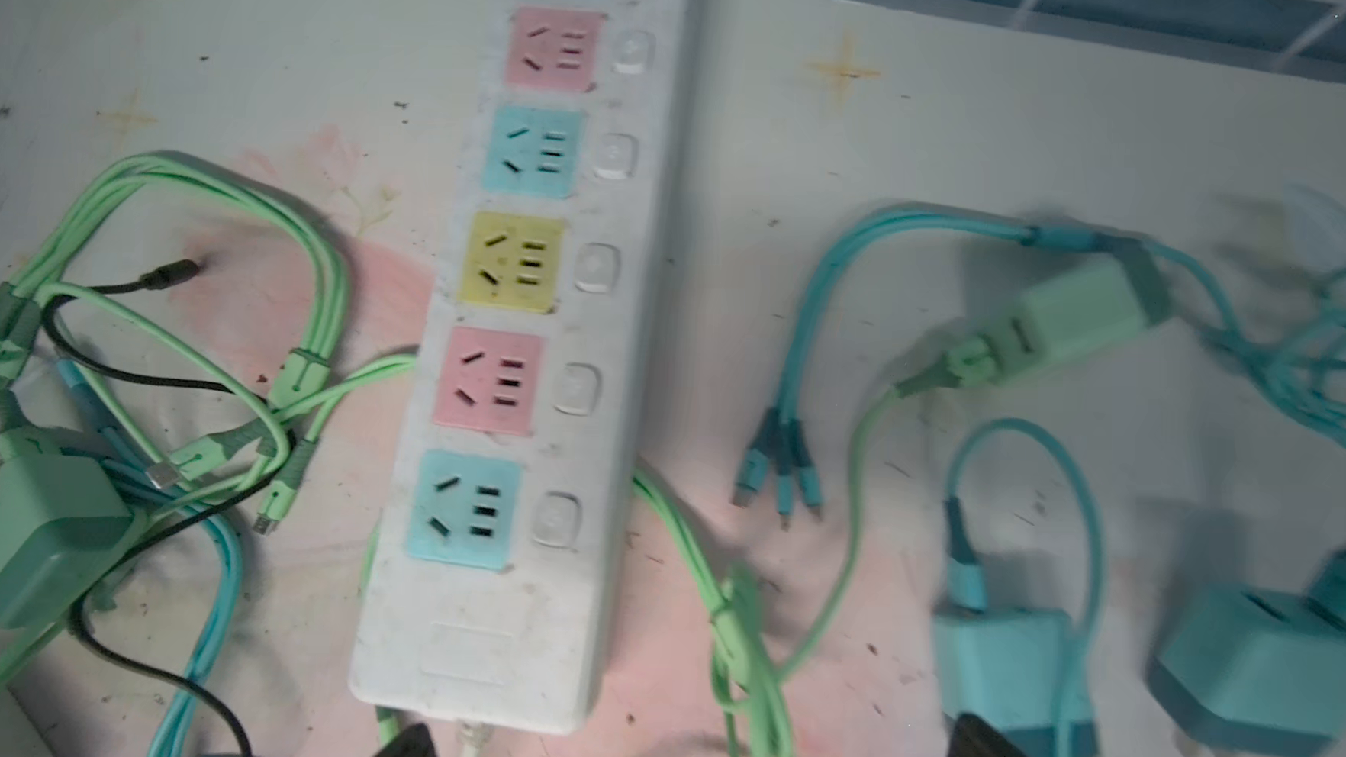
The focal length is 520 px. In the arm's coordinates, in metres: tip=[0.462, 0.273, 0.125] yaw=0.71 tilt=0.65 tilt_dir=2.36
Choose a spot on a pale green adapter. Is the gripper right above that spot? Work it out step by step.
Pale green adapter: pixel (1081, 312)
Spot straight below the gripper: (696, 644)
Error right in the picture ≈ 0.130 m
Error up in the picture ≈ 0.106 m
Picture right, in the arm's axes = (cos(yaw), sin(yaw)) = (cos(0.71), sin(0.71)) = (0.758, 0.652)
Picture up, in the arm's axes = (-sin(yaw), cos(yaw)) = (-0.652, 0.758)
Move = error right · picture right + error up · picture up = 0.130 · (0.758, 0.652) + 0.106 · (-0.652, 0.758) = (0.029, 0.165) m
New position = tip + move = (0.462, 0.273) + (0.029, 0.165) = (0.491, 0.438) m
Distance to move = √(0.029² + 0.165²) = 0.168 m
Lined up (within 0.02 m)? 0.168 ≥ 0.02, so no
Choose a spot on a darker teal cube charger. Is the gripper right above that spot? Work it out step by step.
Darker teal cube charger: pixel (1272, 668)
Spot straight below the gripper: (696, 644)
Error right in the picture ≈ 0.176 m
Error up in the picture ≈ 0.001 m
Picture right, in the arm's axes = (cos(yaw), sin(yaw)) = (cos(0.71), sin(0.71)) = (0.758, 0.652)
Picture up, in the arm's axes = (-sin(yaw), cos(yaw)) = (-0.652, 0.758)
Move = error right · picture right + error up · picture up = 0.176 · (0.758, 0.652) + 0.001 · (-0.652, 0.758) = (0.133, 0.116) m
New position = tip + move = (0.462, 0.273) + (0.133, 0.116) = (0.595, 0.389) m
Distance to move = √(0.133² + 0.116²) = 0.176 m
Lined up (within 0.02 m)? 0.176 ≥ 0.02, so no
